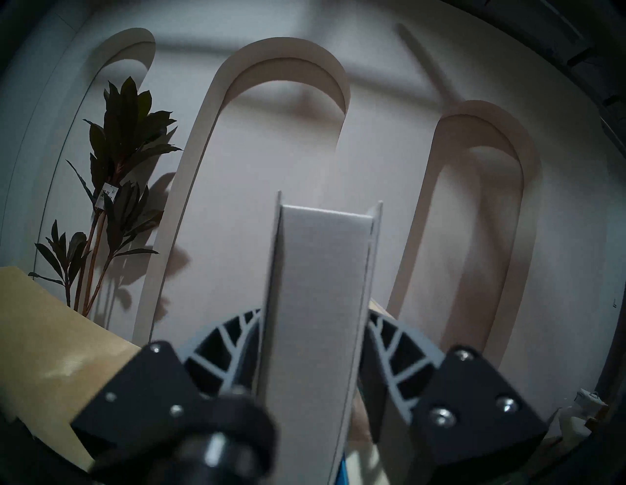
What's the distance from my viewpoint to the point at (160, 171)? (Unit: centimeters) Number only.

123

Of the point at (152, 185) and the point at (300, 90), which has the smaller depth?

point at (152, 185)

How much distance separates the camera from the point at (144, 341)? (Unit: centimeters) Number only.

135

